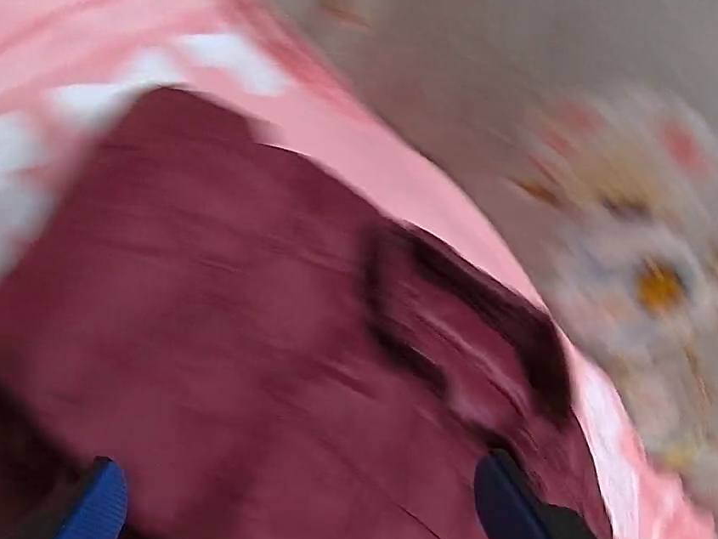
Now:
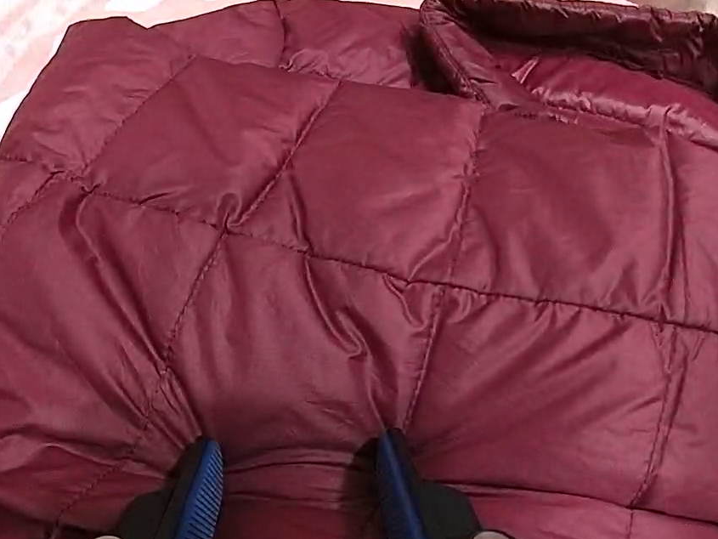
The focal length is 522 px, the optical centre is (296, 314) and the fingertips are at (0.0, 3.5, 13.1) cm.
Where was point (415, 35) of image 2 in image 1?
[377, 237]
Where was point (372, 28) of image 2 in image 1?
[356, 218]
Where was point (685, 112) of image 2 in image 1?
[497, 361]
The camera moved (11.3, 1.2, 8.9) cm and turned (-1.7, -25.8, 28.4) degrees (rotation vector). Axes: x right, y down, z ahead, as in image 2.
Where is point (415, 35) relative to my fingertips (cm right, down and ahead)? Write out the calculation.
In image 1: (377, 237)
Lens distortion: too large to triangulate
Estimated depth ≈ 22.2 cm
Right of the camera ≈ 5.8 cm
Down from the camera ≈ -13.5 cm
From the fingertips = (right, down, depth) − fingertips = (5.8, -13.5, 22.2) − (0.0, 3.5, 13.1) = (5.8, -17.0, 9.1) cm
Between the fingers? no
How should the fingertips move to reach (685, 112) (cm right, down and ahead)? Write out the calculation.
In image 1: (497, 361)
Lens distortion: too large to triangulate
Estimated depth ≈ 20.1 cm
Right of the camera ≈ 20.3 cm
Down from the camera ≈ -10.5 cm
From the fingertips = (right, down, depth) − fingertips = (20.3, -10.5, 20.1) − (0.0, 3.5, 13.1) = (20.3, -14.0, 7.0) cm
Between the fingers? no
